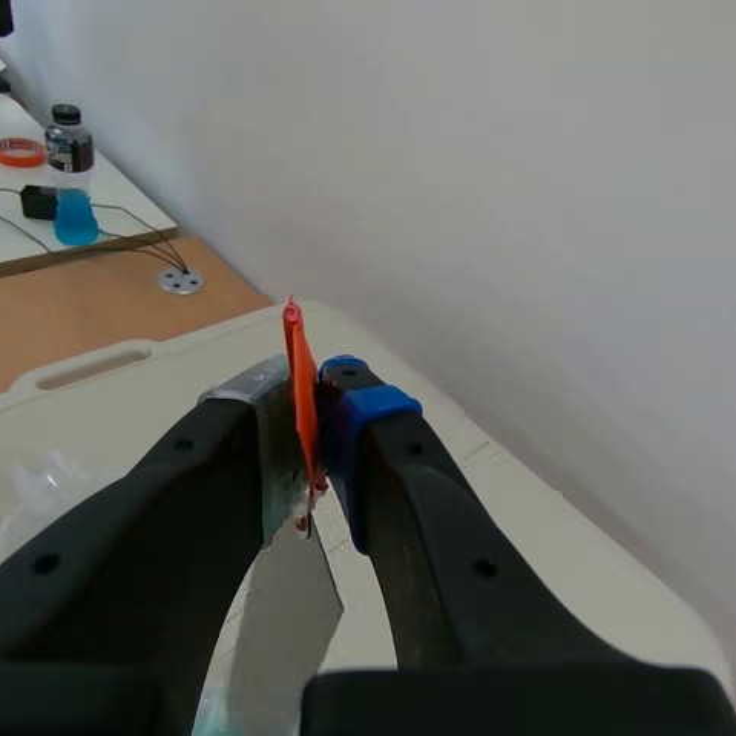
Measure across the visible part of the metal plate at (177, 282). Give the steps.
Physical size ~ 7.3 cm
Edge pixels: (158, 281), (203, 281)
Apparent size = 203 - 158 = 45 px
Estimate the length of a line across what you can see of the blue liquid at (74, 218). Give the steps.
Physical size ~ 9.0 cm
Edge pixels: (71, 189), (78, 244)
Apparent size = sqrt((78 - 71)**2 + (244 - 189)**2) = 55 px
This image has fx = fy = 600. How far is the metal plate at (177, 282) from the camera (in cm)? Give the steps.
Distance = focal length * physical size / apparent size = 600 * 7.3 / 45 = 97.3 cm
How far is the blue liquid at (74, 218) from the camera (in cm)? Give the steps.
Distance = focal length * physical size / apparent size = 600 * 9.0 / 55 = 98.2 cm
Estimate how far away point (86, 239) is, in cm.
102.0
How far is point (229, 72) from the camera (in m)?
0.906
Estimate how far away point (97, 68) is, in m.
1.173
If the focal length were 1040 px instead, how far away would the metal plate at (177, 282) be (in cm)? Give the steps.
Distance = focal length * physical size / apparent size = 1040 * 7.3 / 45 = 168.7 cm
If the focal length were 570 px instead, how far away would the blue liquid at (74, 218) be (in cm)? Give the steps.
Distance = focal length * physical size / apparent size = 570 * 9.0 / 55 = 93.3 cm
